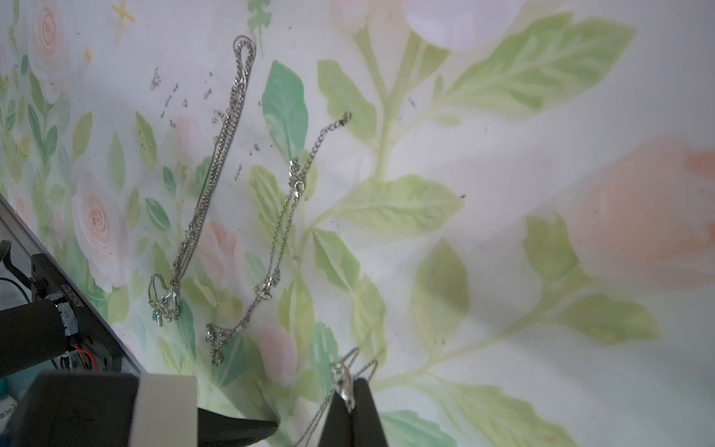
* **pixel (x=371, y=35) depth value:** 5 in
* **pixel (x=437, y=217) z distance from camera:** 5 in
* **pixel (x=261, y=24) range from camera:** 6 in
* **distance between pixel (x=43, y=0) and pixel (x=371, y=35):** 14 in
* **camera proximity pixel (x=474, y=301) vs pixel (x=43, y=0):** pixel (x=474, y=301)
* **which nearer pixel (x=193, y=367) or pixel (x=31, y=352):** pixel (x=193, y=367)
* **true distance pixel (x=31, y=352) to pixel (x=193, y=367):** 8 in
